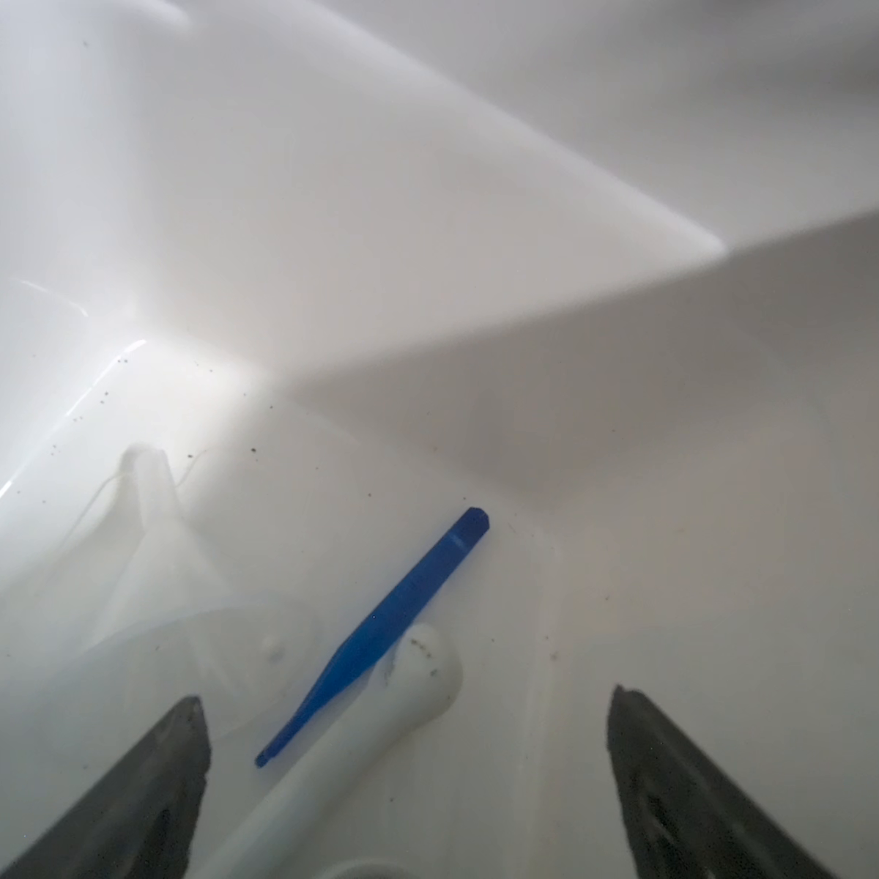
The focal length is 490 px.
Compute the depth of the white pestle @ column 425, row 674 in camera coordinates.
It's 0.161 m away.
Are my finger tips less than 0.041 m off from the thin blue plastic tweezers @ column 384, row 624? Answer yes or no.
No
lateral offset of the white pestle @ column 425, row 674 from the gripper fingers?
Around 0.007 m to the right.
